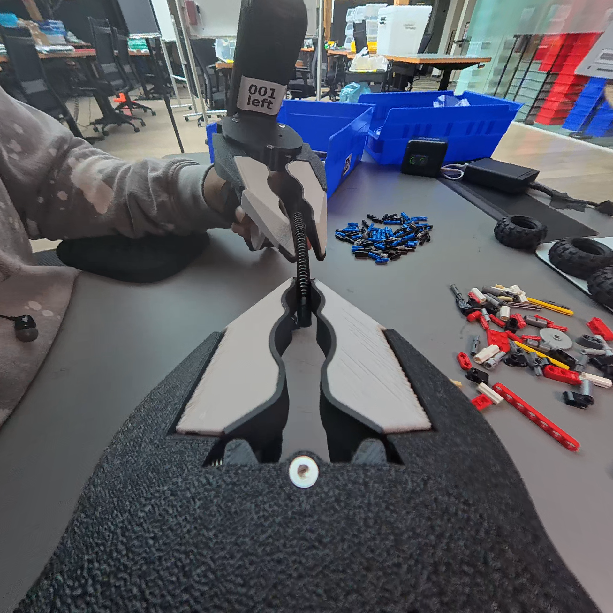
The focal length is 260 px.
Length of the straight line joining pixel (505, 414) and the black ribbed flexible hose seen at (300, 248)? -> 19.1 cm
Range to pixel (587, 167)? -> 249.2 cm
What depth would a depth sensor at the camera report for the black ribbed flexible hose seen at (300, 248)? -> 15.9 cm
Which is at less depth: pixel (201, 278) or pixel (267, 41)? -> pixel (267, 41)
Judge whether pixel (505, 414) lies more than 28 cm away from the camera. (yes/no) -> no
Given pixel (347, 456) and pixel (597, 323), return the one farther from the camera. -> pixel (597, 323)
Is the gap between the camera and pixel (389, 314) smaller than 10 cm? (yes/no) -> no
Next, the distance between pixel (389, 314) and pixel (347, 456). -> 14.0 cm
